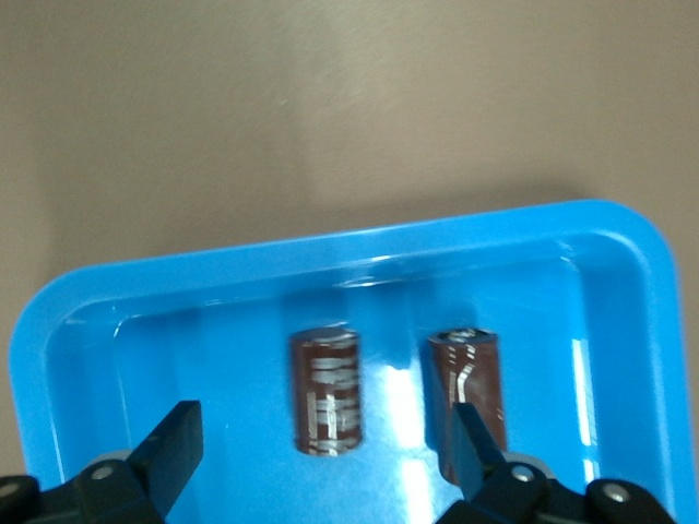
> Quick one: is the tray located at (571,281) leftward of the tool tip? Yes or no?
no
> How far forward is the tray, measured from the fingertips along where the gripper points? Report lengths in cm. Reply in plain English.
Ignoring sideways offset, the tray is ahead of the fingertips along the gripper's pointing direction by 3.8 cm.
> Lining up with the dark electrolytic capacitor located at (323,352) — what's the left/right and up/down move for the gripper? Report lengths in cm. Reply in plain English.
The in-plane displacement between the gripper axis and the dark electrolytic capacitor located at (323,352) amounts to 0.1 cm left and 2.9 cm up.
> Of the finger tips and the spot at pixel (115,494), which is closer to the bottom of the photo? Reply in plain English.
The spot at pixel (115,494) is closer to the bottom edge than the finger tips.
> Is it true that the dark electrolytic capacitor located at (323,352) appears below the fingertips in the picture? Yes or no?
No.
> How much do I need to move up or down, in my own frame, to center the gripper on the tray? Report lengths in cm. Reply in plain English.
The gripper's vertical error to the tray, expressed in its own frame, is 5.2 cm up.
